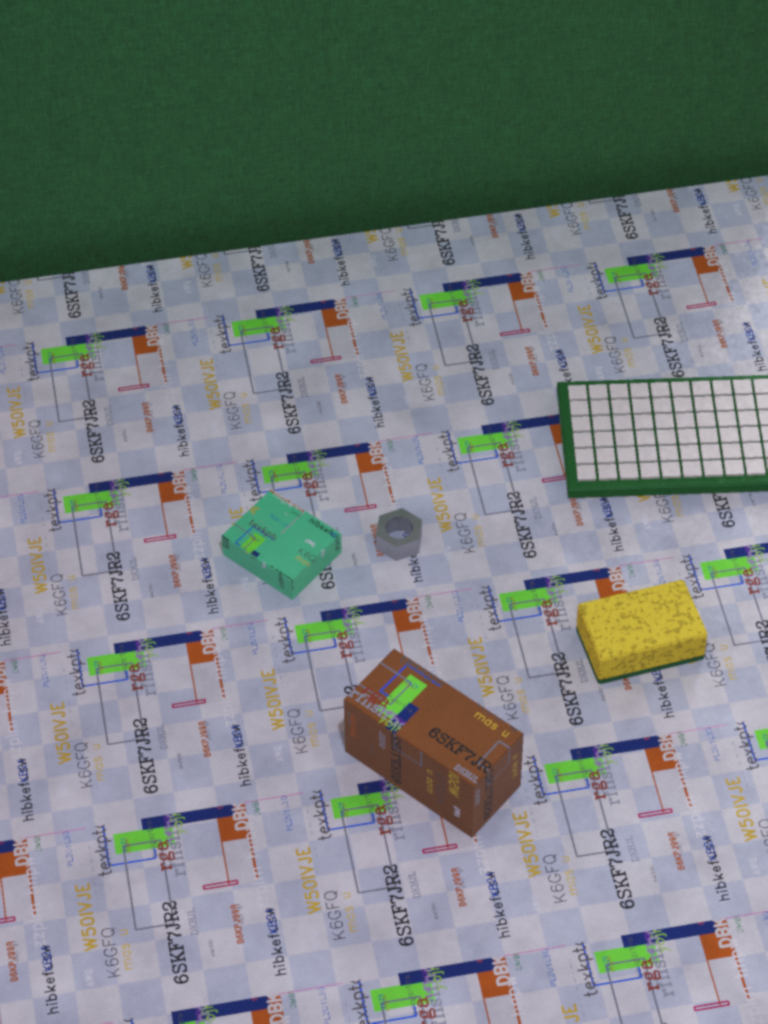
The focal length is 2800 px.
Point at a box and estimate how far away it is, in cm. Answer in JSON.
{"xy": [281, 544], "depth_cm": 244.8}
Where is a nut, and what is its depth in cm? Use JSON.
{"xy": [399, 524], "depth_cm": 248.5}
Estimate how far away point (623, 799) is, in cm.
231.5
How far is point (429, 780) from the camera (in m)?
2.276
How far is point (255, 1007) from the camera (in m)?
2.198
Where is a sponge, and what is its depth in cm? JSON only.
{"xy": [641, 631], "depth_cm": 237.6}
